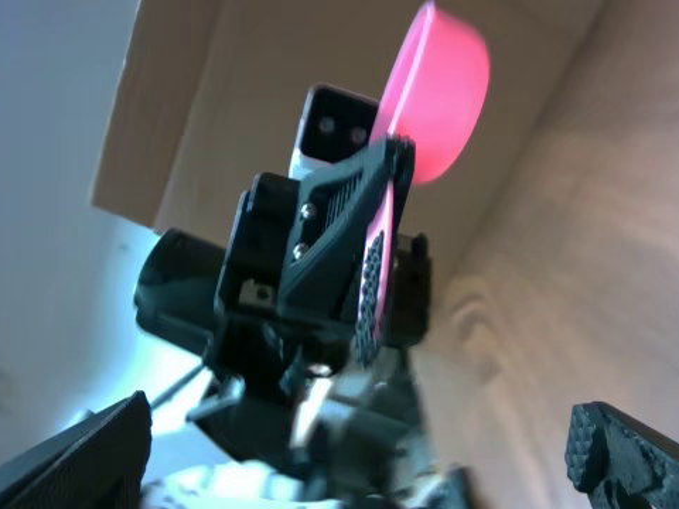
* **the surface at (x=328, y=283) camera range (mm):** 183
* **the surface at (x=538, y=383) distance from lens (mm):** 516
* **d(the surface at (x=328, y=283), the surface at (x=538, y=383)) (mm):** 430
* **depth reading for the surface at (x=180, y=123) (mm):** 853
